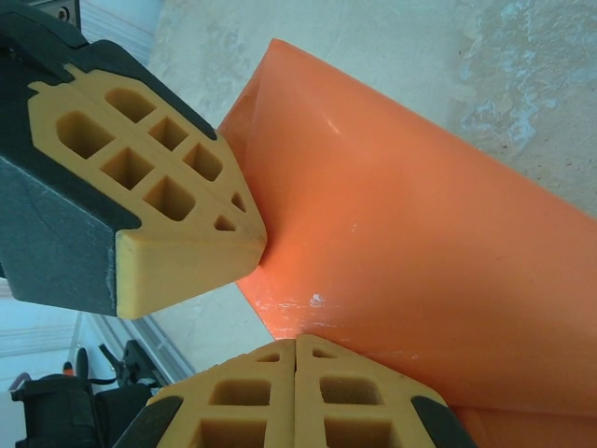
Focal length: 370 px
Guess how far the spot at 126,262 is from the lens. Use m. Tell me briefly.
Measured from the camera, the spot at 126,262 is 0.080 metres away.
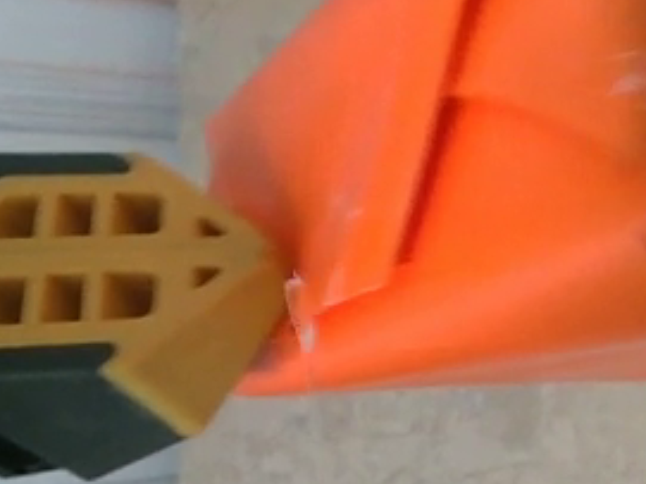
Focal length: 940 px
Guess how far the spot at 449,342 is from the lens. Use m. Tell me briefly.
Measured from the camera, the spot at 449,342 is 0.148 metres away.
